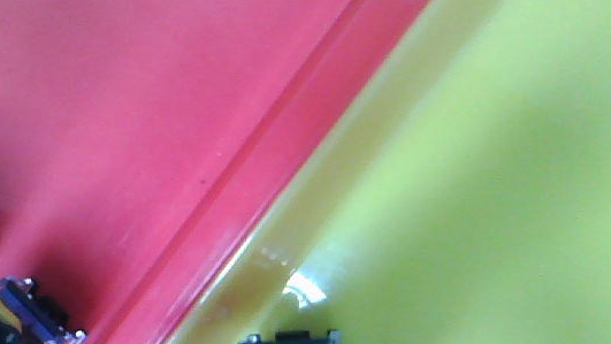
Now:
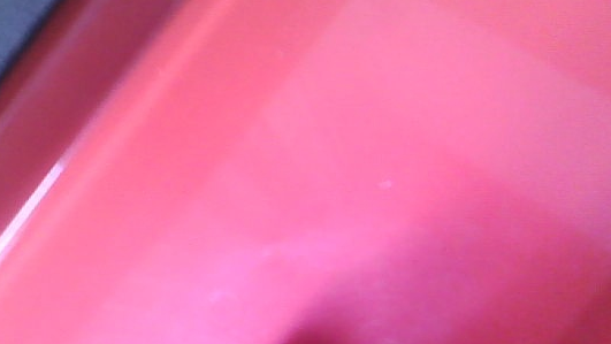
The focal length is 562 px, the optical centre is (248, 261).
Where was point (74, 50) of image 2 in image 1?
out of view
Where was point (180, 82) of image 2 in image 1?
out of view
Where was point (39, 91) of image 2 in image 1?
out of view
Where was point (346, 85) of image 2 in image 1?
out of view
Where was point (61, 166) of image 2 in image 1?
out of view
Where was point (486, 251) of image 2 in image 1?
out of view
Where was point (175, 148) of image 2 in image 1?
out of view
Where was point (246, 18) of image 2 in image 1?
out of view
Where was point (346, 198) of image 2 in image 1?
out of view
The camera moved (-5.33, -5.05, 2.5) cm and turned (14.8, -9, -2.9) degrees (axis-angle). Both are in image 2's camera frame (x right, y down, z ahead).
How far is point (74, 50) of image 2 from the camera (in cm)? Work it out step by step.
Match in image 1: out of view, so can't triangulate
Depth ≈ 21.8 cm
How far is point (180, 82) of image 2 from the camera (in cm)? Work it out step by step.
Match in image 1: out of view, so can't triangulate
Depth ≈ 23.0 cm
